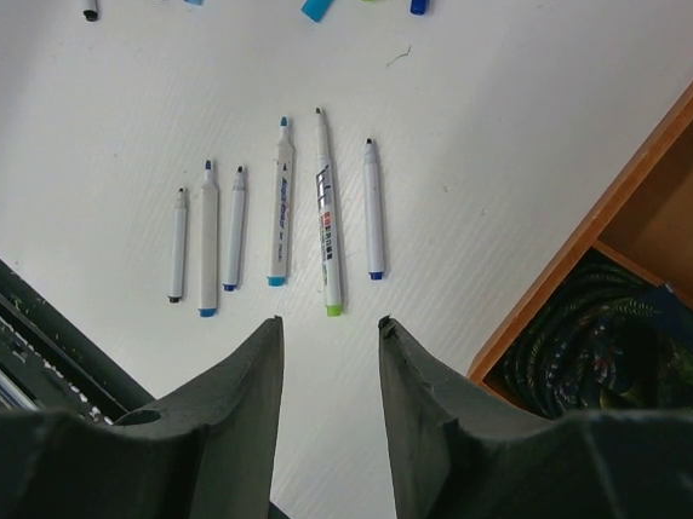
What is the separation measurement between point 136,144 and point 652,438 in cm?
38.8

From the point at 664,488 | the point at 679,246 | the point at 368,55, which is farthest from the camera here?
the point at 368,55

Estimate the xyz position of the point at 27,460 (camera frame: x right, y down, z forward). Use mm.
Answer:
(-22, 14, 32)

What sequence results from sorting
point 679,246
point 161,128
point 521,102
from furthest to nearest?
point 161,128 → point 521,102 → point 679,246

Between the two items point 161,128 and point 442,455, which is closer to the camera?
point 442,455

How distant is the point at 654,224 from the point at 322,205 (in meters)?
0.18

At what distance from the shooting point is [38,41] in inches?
15.38

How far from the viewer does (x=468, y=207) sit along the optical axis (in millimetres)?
276

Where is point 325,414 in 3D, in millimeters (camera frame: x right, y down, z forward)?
(-14, 105, 318)

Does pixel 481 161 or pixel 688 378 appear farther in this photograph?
pixel 481 161

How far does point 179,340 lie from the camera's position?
1.174 ft

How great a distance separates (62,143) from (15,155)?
6.1 centimetres

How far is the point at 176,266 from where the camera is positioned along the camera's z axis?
1.138ft

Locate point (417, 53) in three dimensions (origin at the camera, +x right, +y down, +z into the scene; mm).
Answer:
(41, -121, 280)

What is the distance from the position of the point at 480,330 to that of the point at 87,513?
0.860ft

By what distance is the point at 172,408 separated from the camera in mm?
78

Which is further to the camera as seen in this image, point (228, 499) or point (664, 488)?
point (228, 499)

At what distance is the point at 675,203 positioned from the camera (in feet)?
0.77

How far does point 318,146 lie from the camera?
30.2 cm

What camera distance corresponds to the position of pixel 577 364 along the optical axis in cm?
20.3

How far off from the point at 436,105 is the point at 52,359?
1.275 ft

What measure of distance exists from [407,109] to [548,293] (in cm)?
13.7

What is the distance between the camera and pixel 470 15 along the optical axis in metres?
0.27
